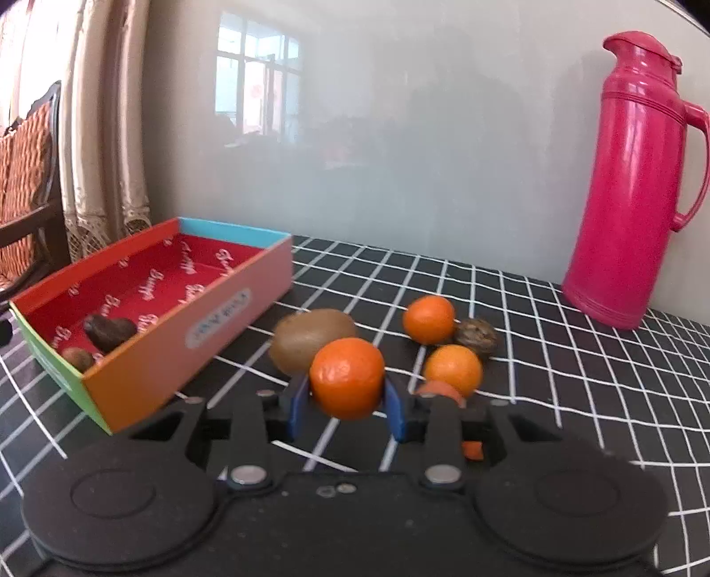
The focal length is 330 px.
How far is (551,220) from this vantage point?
0.403 m

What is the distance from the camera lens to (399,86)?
0.395 metres

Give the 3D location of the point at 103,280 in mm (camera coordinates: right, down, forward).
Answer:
(-259, -22, 280)

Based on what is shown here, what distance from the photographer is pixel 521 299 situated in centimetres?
36.5

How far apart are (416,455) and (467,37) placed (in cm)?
49.8

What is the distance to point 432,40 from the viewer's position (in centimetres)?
34.6

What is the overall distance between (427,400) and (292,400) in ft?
0.137

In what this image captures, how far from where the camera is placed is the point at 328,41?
389 millimetres

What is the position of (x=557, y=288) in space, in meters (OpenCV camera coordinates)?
(0.296, -0.018, 0.400)

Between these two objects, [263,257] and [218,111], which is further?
[218,111]

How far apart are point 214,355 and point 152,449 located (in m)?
0.197

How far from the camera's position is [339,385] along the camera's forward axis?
4.62 inches

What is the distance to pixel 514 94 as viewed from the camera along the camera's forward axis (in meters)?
0.346

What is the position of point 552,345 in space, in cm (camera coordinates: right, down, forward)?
(20.5, 4.5, 28.4)

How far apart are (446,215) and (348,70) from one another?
0.265 m

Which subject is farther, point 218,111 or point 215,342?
point 218,111

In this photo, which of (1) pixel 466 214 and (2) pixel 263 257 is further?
(1) pixel 466 214

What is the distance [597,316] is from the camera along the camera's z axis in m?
0.329

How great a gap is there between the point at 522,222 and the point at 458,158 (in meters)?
0.130

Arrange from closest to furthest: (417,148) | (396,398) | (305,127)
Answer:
(396,398)
(417,148)
(305,127)

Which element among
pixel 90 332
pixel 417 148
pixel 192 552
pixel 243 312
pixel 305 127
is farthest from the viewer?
pixel 305 127

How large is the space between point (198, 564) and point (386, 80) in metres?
0.515

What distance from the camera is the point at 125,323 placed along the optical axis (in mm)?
228
